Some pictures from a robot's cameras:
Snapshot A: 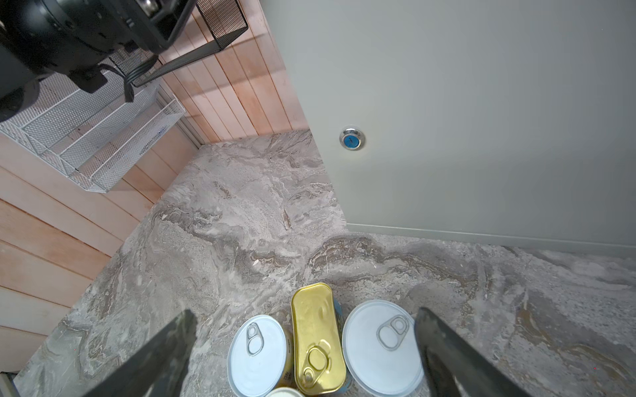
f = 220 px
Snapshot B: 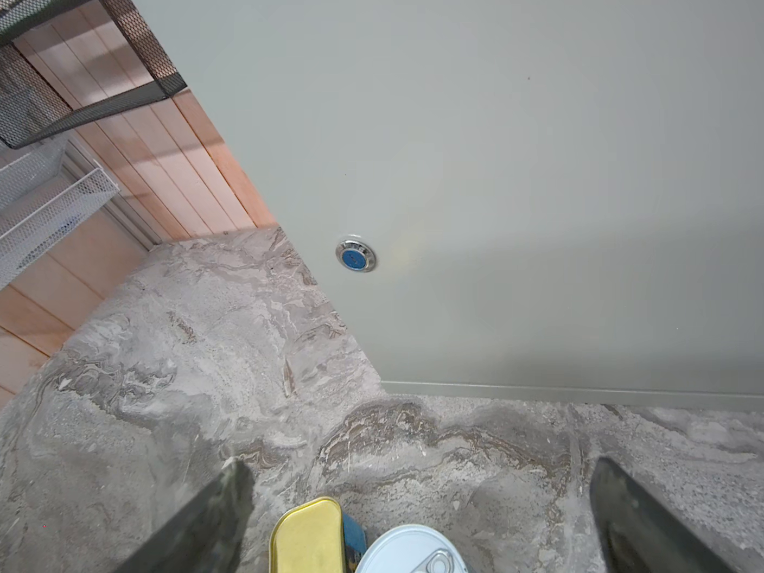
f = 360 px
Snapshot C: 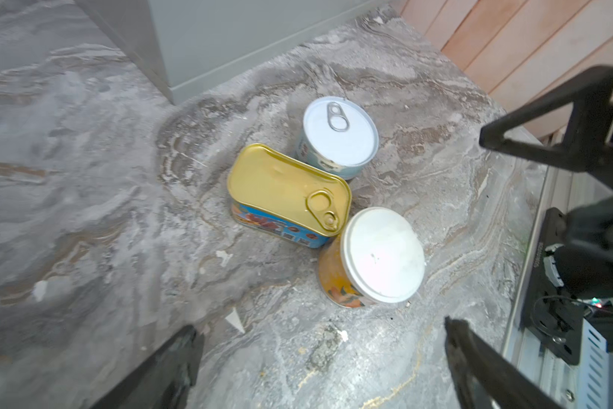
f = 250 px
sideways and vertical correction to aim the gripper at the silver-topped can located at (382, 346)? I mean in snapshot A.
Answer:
7.6cm right, 12.6cm down
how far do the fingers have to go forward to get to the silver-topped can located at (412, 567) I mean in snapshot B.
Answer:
5.5cm
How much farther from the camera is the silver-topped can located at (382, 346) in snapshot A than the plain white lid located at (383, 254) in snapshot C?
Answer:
2.8cm
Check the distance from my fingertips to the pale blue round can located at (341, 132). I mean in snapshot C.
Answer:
17.7cm
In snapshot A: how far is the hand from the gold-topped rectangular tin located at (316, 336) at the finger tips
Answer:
18.2cm
